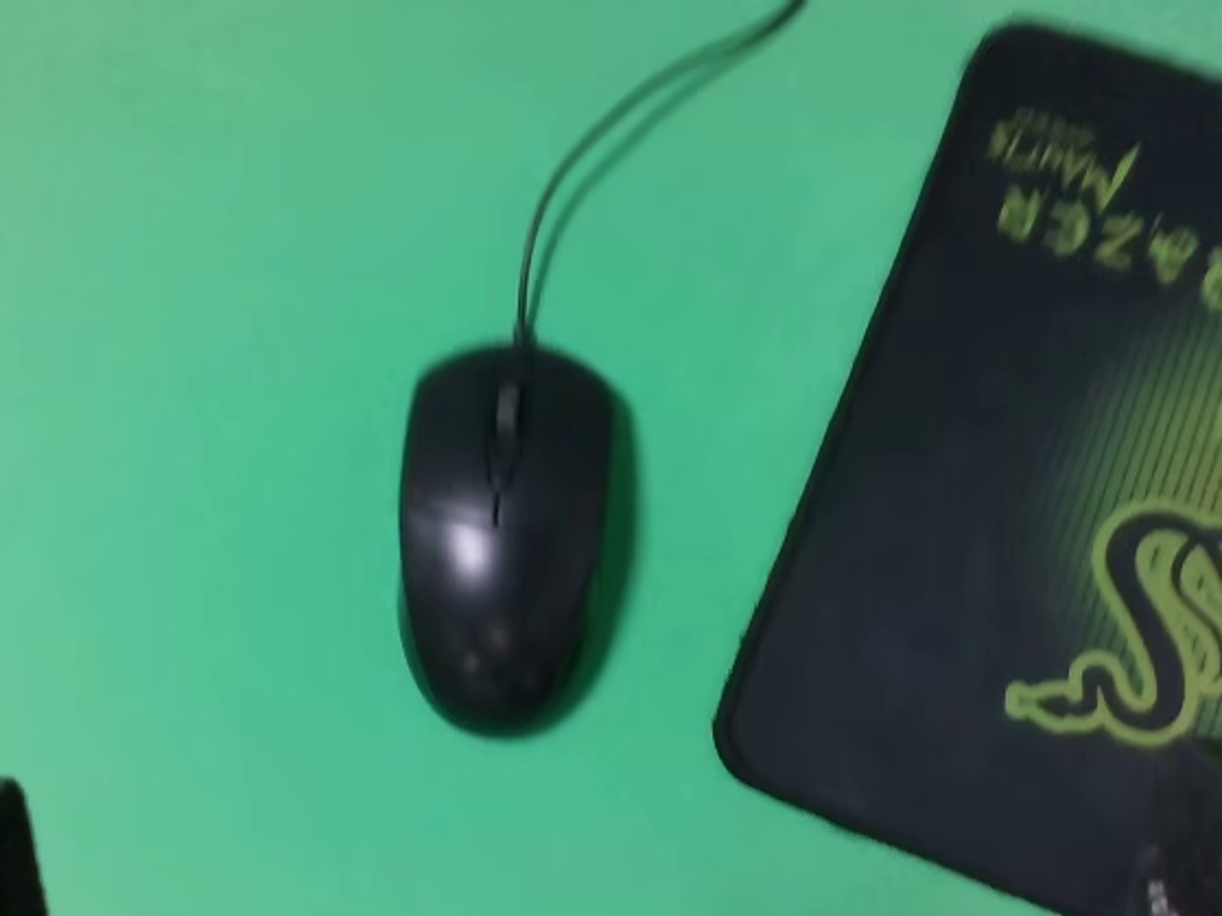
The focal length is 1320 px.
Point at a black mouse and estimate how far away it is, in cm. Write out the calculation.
Position in the image: (510, 436)
Endpoints: (479, 731), (520, 344)
Size in pixels = sqrt((520 - 479)**2 + (731 - 344)**2) = 389 px
Real size ~ 10.9 cm
Distance from the camera = focal length * real size / size in pixels = 1320 * 10.9 / 389 = 37.0 cm
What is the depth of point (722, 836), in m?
0.372
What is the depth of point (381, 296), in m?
0.404
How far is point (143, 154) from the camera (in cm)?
41.7
